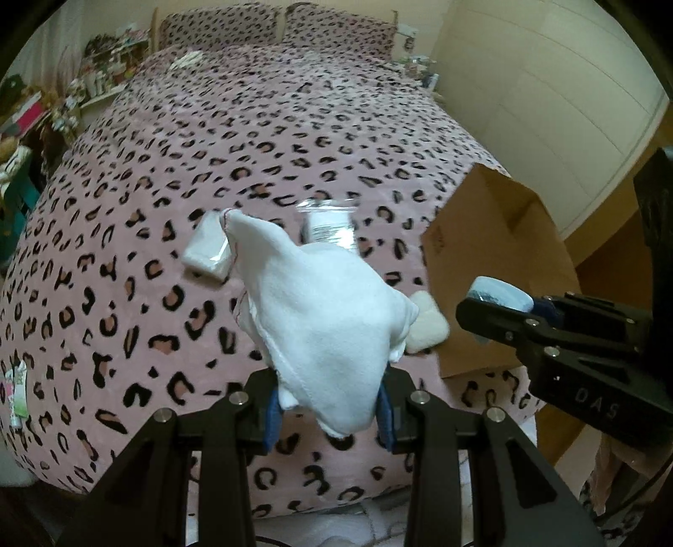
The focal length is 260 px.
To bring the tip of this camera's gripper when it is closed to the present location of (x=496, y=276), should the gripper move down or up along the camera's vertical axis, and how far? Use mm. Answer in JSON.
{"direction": "up", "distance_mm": 40}

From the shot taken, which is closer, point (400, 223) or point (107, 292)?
point (107, 292)

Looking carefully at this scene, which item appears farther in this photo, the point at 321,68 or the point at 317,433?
the point at 321,68

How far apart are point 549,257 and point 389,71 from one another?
1.45 metres

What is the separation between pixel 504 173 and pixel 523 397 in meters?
0.68

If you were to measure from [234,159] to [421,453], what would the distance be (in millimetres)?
499

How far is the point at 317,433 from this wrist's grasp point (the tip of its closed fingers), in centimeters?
17.4

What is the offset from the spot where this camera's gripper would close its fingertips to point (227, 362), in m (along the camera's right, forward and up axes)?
(-0.118, 0.143, -0.059)

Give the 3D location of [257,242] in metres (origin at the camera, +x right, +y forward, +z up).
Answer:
(-0.029, 0.098, 0.016)

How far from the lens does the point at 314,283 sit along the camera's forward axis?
0.10 m

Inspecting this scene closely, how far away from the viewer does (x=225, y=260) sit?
0.30 metres

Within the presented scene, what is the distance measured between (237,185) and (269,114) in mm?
283

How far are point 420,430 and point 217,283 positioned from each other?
308 millimetres

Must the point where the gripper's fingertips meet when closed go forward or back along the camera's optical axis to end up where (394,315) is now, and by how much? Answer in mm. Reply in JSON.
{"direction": "back", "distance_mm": 28}

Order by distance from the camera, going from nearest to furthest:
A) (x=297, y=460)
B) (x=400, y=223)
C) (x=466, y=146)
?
1. (x=297, y=460)
2. (x=400, y=223)
3. (x=466, y=146)

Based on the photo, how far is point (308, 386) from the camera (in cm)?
9.3

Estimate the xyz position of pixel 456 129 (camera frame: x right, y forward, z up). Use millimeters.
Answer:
(464, 751, 559)

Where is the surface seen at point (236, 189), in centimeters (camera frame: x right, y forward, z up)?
(-15.1, 38.3, 14.8)

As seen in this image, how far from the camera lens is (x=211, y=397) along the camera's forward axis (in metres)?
0.25

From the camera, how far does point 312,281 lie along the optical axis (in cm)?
9.7

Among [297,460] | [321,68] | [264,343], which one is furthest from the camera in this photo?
[321,68]

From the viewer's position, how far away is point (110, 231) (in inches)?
11.76

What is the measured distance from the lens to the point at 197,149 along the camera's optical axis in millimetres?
425

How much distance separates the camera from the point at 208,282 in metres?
0.31

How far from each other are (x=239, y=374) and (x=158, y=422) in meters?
0.23

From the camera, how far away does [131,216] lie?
1.053 ft

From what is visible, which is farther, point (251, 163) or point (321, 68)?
point (321, 68)
